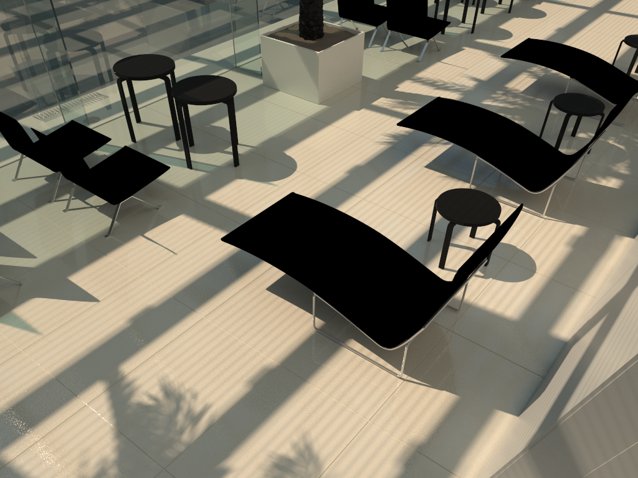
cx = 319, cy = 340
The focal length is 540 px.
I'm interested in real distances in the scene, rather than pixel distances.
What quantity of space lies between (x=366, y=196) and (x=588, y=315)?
256cm

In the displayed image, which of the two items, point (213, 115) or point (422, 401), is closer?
point (422, 401)

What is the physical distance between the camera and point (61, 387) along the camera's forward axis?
155 inches

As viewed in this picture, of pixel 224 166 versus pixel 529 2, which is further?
pixel 529 2

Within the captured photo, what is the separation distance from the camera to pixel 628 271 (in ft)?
13.0

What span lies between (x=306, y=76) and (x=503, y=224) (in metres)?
4.77

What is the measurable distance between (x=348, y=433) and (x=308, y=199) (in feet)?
7.32

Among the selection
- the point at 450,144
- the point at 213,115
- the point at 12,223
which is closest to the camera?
the point at 12,223

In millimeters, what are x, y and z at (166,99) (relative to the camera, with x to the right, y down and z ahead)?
(-2044, -3224, 7288)

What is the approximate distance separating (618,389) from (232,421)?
2.41m

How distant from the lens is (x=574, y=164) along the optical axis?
16.4ft

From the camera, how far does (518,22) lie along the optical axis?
9.64 meters

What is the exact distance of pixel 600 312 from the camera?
3.77m

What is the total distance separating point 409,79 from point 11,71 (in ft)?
16.8

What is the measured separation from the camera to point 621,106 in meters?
4.94

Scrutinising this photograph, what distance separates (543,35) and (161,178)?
725 cm

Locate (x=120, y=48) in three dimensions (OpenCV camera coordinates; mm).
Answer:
(-2376, -3497, 6505)

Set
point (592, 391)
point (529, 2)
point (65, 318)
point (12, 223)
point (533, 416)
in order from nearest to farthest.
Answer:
1. point (592, 391)
2. point (533, 416)
3. point (65, 318)
4. point (12, 223)
5. point (529, 2)

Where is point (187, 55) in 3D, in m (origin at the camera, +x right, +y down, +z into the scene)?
(-1.77, -3.82, 7.29)

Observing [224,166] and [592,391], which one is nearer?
[592,391]

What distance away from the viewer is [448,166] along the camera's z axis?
20.2ft

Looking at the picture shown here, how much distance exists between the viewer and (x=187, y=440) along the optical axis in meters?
3.65

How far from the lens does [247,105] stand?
720cm
